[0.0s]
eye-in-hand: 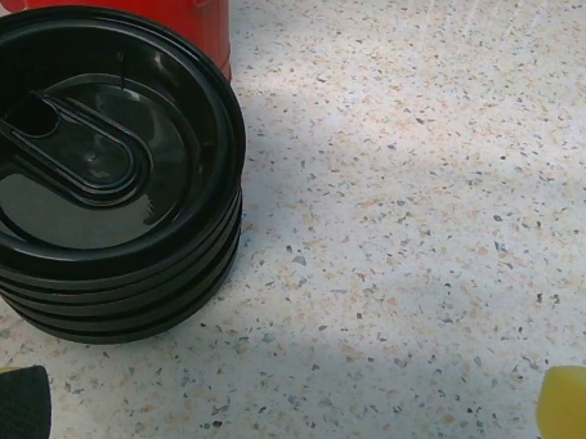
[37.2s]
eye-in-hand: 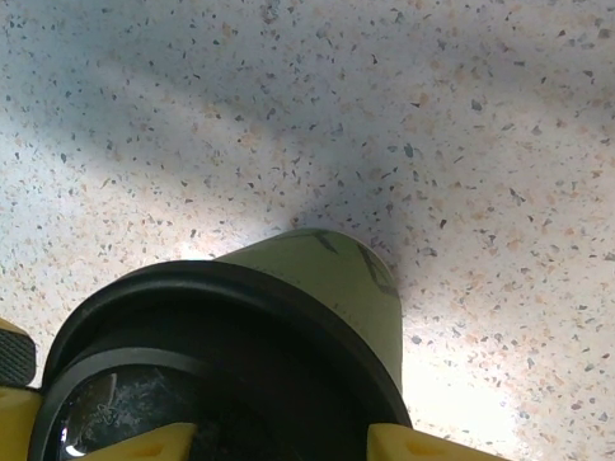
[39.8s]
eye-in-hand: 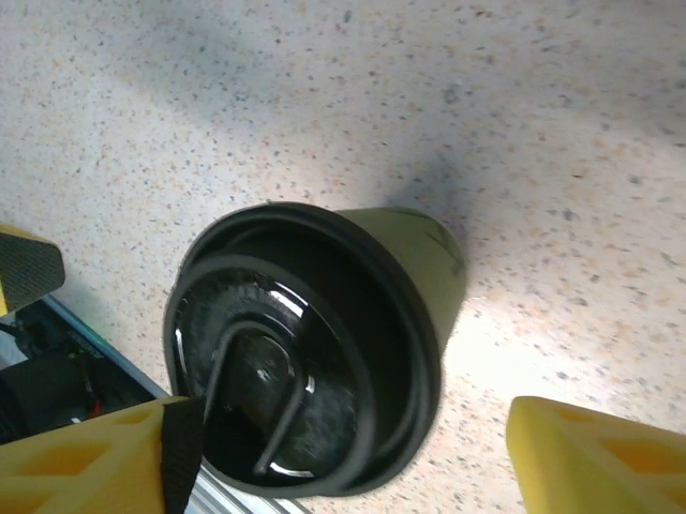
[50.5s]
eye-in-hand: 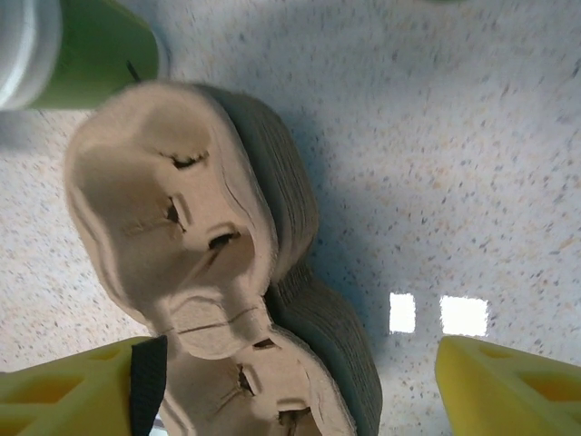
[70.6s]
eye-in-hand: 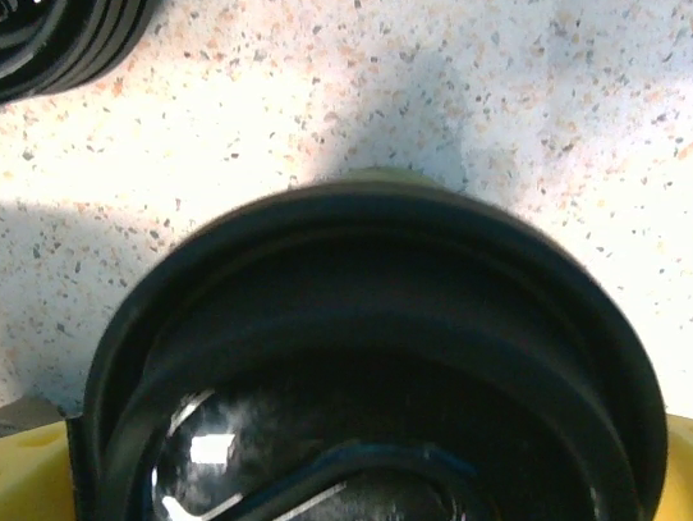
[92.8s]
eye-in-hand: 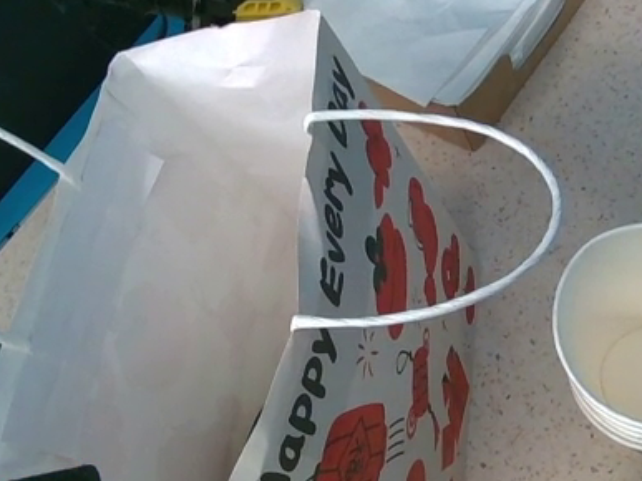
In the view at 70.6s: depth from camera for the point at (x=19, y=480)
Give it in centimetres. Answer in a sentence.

The camera is 6.9 cm from the point at (x=19, y=480).

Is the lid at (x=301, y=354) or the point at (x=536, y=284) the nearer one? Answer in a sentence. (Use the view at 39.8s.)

That's the lid at (x=301, y=354).

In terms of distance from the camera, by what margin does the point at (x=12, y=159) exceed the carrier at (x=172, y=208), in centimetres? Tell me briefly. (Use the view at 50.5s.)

11.2 cm farther.

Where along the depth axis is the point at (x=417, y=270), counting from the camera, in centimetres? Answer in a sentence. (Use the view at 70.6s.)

The point at (x=417, y=270) sits about 6.3 cm away.

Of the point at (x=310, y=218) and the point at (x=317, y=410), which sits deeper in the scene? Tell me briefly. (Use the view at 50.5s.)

The point at (x=310, y=218).

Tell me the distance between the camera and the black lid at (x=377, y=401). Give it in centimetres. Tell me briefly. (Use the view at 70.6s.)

Close to 5.9 cm.

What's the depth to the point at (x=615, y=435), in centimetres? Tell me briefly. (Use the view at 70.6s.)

6.0 cm, roughly.

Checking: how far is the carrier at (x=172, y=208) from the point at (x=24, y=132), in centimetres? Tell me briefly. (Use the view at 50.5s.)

Around 20.5 cm.

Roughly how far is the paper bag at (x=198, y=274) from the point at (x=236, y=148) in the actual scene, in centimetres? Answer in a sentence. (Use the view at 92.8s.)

I'd say 7.5 cm.

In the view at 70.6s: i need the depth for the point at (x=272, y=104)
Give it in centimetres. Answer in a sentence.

I'd estimate 16.6 cm.

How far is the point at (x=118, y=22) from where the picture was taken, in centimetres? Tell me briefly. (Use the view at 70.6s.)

13.2 cm.

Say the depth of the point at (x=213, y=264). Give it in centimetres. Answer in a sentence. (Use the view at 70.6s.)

The point at (x=213, y=264) sits about 6.8 cm away.

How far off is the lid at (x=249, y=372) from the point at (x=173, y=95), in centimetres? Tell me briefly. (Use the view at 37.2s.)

Straight line: 15.3 cm.

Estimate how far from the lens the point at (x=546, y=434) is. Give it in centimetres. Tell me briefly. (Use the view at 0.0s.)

9.3 cm.

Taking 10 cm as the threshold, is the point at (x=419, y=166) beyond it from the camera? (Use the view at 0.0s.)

Yes.

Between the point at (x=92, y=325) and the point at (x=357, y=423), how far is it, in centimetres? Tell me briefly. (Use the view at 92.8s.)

Around 13.4 cm.

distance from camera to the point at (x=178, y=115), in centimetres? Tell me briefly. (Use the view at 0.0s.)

Maybe 17.0 cm.

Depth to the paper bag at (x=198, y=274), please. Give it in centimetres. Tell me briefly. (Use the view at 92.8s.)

Approximately 37.7 cm.

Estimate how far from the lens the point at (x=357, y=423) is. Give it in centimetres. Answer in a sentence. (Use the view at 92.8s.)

The camera is 25.7 cm from the point at (x=357, y=423).

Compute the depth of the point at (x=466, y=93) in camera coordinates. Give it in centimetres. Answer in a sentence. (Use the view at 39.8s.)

It's about 18.2 cm away.

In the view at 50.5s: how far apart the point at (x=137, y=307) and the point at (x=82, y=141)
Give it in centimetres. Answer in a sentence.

The distance is about 8.4 cm.

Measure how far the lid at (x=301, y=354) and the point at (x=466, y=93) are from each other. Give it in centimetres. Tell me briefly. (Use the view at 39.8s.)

About 13.9 cm.

